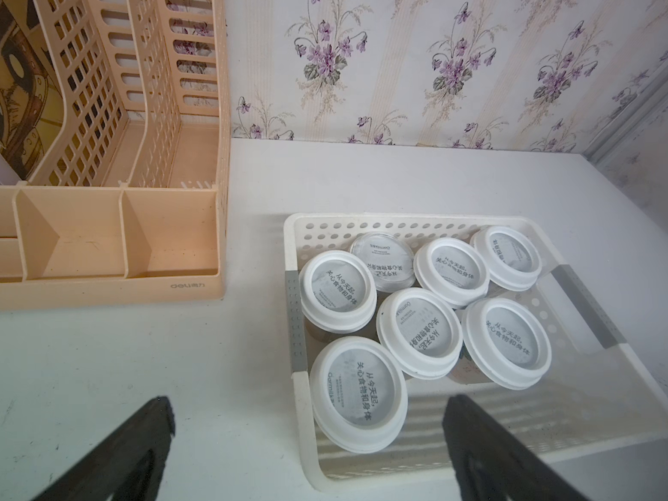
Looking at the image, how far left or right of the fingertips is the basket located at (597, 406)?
10.3 inches to the right
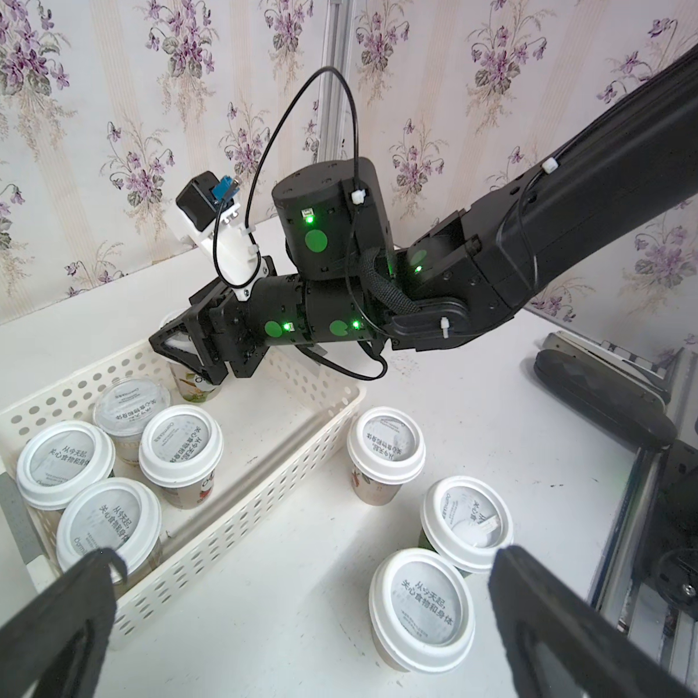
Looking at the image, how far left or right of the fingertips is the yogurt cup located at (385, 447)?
2.9 inches to the right
